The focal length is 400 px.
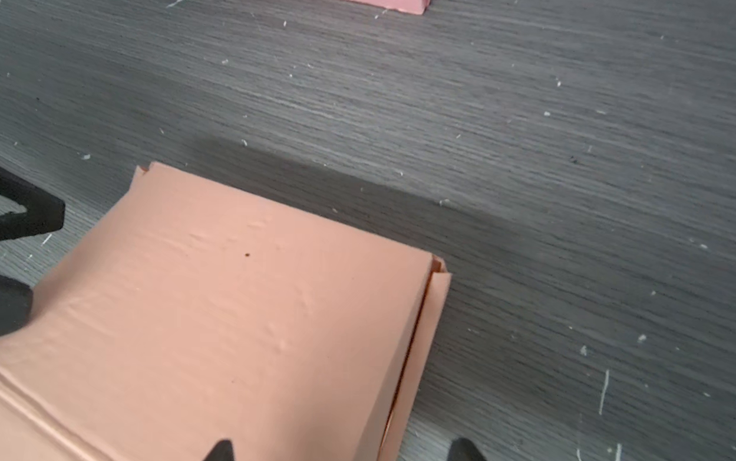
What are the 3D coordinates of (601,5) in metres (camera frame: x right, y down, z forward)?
(0.107, -0.096, 0.190)

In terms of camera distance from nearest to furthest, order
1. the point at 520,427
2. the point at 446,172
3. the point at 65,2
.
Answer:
1. the point at 520,427
2. the point at 446,172
3. the point at 65,2

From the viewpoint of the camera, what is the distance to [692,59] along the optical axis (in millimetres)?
177

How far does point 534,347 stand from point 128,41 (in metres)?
0.301

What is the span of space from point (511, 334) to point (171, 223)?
0.497 feet

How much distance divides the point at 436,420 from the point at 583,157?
126 millimetres

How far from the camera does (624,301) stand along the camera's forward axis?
6.59 inches

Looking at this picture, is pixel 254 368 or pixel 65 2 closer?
pixel 254 368

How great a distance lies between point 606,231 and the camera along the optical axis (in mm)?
174

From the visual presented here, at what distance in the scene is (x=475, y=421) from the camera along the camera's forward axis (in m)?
0.173

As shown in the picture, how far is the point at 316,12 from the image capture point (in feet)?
0.747

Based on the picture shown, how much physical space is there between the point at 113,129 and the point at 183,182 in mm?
124

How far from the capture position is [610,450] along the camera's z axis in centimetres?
16.0

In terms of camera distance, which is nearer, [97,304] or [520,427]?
[97,304]

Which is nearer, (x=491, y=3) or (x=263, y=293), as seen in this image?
(x=263, y=293)

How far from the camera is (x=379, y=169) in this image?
0.665ft

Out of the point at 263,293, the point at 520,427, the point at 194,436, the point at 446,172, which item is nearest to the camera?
the point at 194,436

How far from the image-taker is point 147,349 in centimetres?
13.1

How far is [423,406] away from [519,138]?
12.2 centimetres

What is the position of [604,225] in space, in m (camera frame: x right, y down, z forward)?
(0.099, -0.002, 0.174)

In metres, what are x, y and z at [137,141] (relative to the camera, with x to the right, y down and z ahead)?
(-0.148, -0.053, 0.245)

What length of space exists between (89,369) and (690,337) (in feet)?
0.726

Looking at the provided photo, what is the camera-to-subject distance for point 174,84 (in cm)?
24.5
